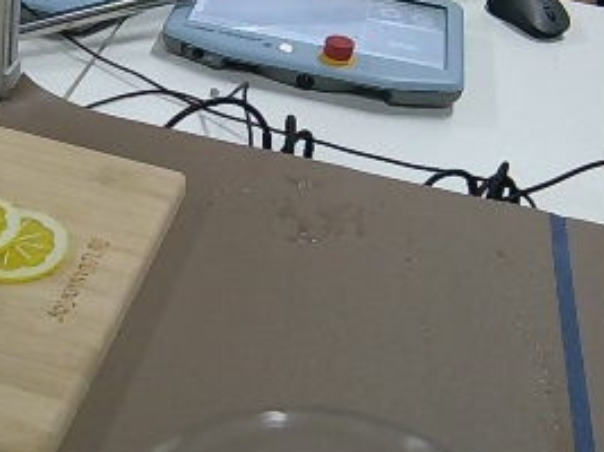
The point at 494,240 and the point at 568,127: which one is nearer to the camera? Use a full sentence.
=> Checking the point at 494,240 against the point at 568,127, the one with less depth is the point at 494,240.
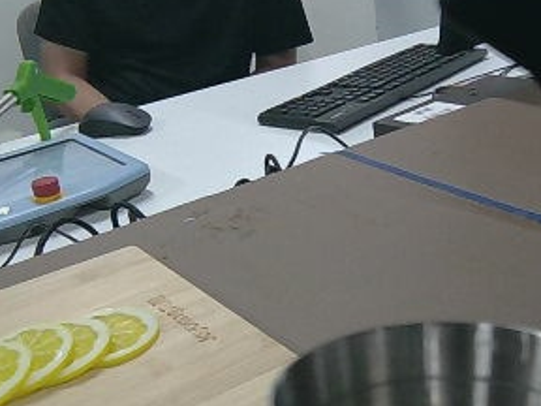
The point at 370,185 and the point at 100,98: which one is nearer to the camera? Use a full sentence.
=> Checking the point at 370,185 against the point at 100,98, the one with less depth is the point at 370,185.
